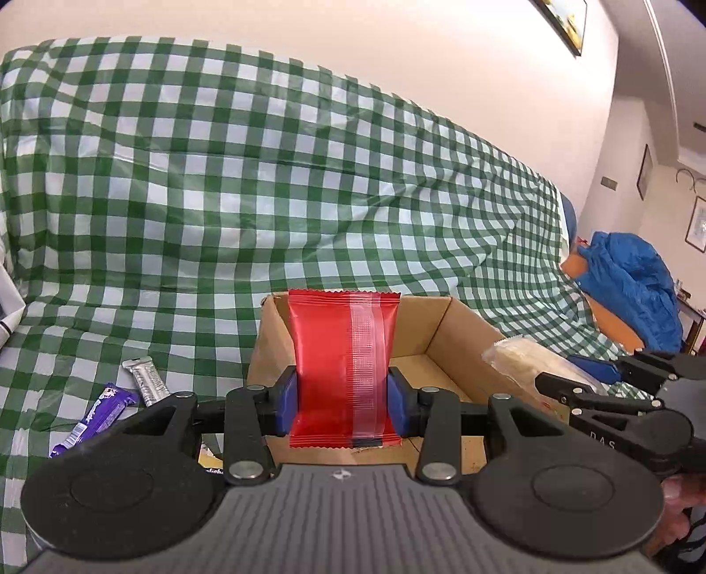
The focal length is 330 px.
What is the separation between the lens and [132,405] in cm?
28.9

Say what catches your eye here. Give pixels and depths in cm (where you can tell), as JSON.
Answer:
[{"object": "open cardboard box", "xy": [435, 349], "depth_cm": 48.9}, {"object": "silver bar", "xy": [148, 380], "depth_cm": 31.3}, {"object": "purple bar", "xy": [95, 415], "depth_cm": 23.4}, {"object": "green-and-white checked cloth", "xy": [265, 186], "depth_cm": 52.3}, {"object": "red snack packet", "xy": [336, 362], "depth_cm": 14.0}, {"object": "blue jacket", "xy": [631, 283]}]

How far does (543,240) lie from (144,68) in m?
1.284

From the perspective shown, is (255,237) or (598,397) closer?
(598,397)

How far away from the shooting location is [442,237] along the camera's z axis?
28.27 inches

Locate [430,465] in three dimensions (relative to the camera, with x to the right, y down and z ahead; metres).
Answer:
(0.018, 0.036, 0.062)

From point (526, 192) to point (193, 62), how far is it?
1021 mm

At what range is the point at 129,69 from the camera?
342mm

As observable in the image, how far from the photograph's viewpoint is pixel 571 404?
0.181m

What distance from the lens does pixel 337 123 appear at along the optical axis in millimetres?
554

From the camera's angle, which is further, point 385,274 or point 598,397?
point 385,274

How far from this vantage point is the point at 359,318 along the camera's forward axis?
0.146m

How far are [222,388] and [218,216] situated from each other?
269 millimetres

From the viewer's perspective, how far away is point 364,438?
0.139 metres

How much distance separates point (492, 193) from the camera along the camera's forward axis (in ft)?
2.719

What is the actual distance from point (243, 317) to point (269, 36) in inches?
20.93

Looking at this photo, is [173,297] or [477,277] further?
[477,277]

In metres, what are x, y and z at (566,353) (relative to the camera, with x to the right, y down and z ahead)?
(0.591, 0.153, 0.719)
